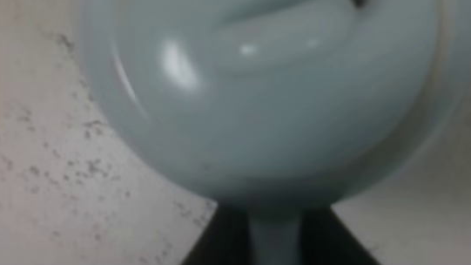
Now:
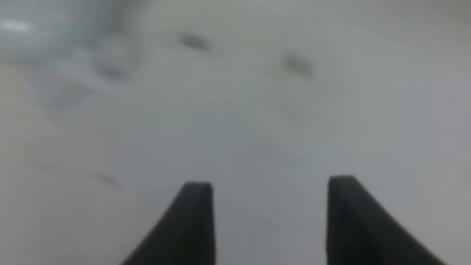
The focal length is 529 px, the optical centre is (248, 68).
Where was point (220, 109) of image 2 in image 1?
out of view
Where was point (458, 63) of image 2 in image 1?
out of view
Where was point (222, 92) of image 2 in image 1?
out of view
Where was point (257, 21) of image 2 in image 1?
out of view
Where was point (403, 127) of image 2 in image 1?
out of view
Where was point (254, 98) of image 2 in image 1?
out of view
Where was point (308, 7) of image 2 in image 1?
out of view
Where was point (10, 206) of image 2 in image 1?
out of view
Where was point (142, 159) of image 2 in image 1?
out of view
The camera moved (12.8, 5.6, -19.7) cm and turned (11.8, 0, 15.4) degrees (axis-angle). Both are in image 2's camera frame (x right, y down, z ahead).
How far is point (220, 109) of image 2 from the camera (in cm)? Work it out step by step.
Same point in image 1: out of view, so can't triangulate
Depth by eye ≈ 33.9 cm
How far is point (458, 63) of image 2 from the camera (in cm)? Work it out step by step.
Same point in image 1: out of view, so can't triangulate
Depth by eye ≈ 32.8 cm
